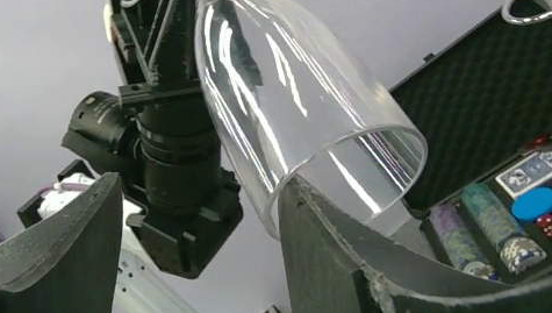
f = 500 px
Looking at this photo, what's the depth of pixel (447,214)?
Looks like 713 mm.
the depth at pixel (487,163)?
I'd say 759 mm.
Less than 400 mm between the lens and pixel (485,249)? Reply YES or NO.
NO
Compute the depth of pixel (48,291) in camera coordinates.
72 mm or so.
